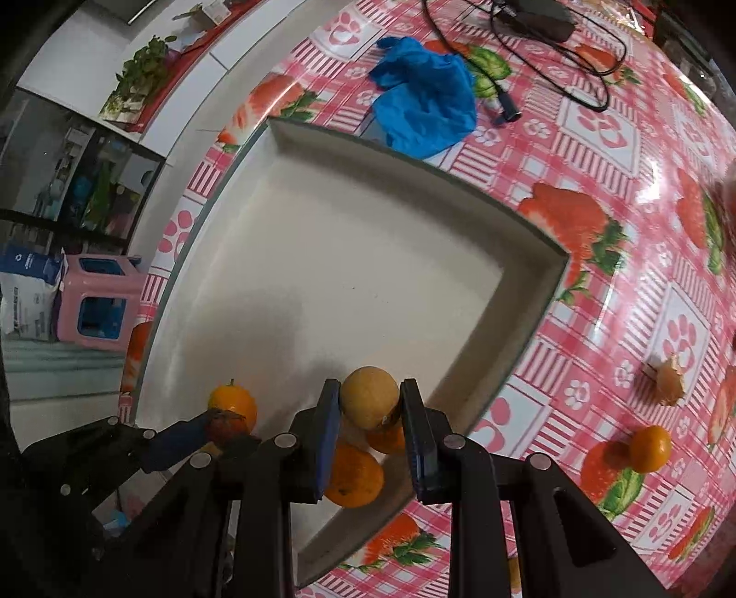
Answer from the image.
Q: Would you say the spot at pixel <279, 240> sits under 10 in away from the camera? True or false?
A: True.
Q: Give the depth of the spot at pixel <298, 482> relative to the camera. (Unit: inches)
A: About 2.6 in.
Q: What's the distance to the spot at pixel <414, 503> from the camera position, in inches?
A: About 6.0 in.
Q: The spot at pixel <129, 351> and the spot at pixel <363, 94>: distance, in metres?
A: About 0.294 m.
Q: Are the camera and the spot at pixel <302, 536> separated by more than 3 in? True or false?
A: True.
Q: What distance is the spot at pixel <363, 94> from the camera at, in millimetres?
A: About 175 mm.
